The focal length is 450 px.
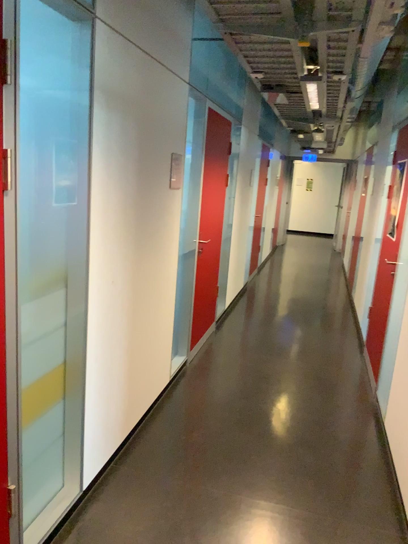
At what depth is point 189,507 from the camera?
2.19m

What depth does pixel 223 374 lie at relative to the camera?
3727 mm

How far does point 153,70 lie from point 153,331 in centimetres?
154

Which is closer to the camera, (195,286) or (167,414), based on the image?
(167,414)

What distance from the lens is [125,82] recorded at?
206 centimetres

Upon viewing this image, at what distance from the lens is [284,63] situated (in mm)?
2840

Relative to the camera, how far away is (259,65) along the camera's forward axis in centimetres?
293

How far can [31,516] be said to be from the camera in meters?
1.93

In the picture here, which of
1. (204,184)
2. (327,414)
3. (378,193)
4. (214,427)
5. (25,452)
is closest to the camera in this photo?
(25,452)

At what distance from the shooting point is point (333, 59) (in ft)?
8.58

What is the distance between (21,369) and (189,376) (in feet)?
7.14

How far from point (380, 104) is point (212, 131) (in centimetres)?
190

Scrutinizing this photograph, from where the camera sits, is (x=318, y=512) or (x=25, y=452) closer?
(x=25, y=452)

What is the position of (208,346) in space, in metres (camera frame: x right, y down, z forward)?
(0.05, 0.77, 4.31)

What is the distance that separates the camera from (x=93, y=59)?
181 cm

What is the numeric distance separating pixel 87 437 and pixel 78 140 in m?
1.36

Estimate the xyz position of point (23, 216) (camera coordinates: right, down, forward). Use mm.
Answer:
(-579, -159, 1458)

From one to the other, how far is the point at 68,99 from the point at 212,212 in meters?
2.54

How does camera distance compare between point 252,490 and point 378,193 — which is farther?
point 378,193

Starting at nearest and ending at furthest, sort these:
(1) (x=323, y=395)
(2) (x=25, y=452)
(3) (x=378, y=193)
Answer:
(2) (x=25, y=452), (1) (x=323, y=395), (3) (x=378, y=193)

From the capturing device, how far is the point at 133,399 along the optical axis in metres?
2.71

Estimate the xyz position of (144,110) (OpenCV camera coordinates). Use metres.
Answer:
(-0.30, -0.79, 2.31)

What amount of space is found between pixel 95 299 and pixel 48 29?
3.64 ft
